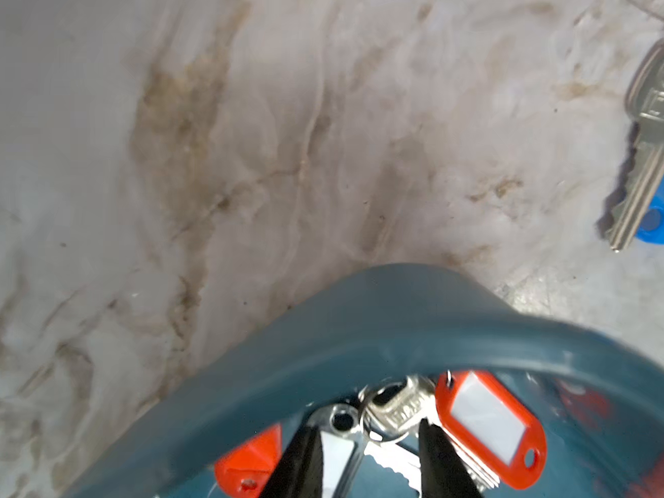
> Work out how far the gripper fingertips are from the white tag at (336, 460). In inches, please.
approximately 1 inch
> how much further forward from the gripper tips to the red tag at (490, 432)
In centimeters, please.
approximately 1 centimeter
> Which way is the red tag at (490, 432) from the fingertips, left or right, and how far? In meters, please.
0.04 meters to the right
